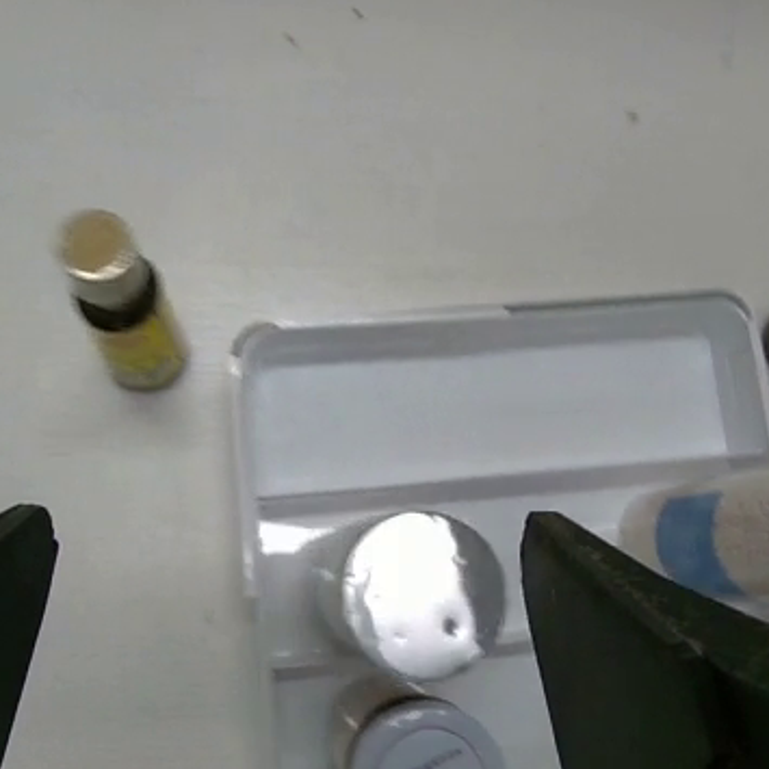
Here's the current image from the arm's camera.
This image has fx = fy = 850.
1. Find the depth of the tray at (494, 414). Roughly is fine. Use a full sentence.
Relative to the camera, the tray at (494, 414) sits at a depth of 45cm.
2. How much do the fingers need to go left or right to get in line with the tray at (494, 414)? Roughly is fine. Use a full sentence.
Relative to the jaws, the side-to-side position of the tray at (494, 414) is 10cm right.
